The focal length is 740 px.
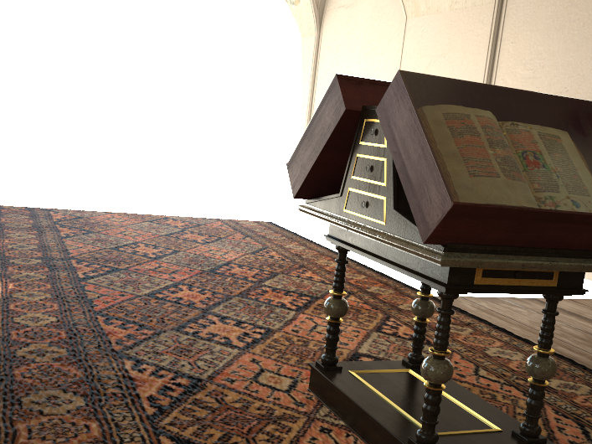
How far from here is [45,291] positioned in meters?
6.45

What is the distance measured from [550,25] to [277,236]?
17.8 feet

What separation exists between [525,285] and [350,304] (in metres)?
3.76

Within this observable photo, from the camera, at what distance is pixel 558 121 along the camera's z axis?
3.66 meters

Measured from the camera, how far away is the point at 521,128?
3.51m

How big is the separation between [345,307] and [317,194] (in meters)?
0.71

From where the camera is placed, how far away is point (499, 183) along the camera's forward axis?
3181 mm

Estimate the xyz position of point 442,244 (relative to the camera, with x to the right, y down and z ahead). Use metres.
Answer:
(0.64, 0.10, 3.20)

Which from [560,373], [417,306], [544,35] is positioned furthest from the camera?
[544,35]

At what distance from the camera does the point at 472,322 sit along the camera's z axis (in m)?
7.02

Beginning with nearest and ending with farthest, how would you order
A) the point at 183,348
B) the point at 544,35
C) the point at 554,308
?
1. the point at 554,308
2. the point at 183,348
3. the point at 544,35

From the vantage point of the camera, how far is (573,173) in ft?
11.2

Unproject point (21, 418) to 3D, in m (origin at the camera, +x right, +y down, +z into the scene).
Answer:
(-1.41, 1.01, 3.83)

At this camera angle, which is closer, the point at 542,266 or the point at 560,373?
the point at 542,266

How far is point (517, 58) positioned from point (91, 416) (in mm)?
10374

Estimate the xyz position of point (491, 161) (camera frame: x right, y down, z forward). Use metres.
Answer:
(0.86, -0.27, 3.26)

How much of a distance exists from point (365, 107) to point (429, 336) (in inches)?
118

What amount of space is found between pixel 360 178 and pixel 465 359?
2441 mm

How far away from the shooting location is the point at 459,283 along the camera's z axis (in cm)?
339

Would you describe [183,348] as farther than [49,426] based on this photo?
Yes

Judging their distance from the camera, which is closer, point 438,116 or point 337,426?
point 438,116

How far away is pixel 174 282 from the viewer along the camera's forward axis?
7313mm

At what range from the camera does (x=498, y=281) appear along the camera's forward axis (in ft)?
11.4
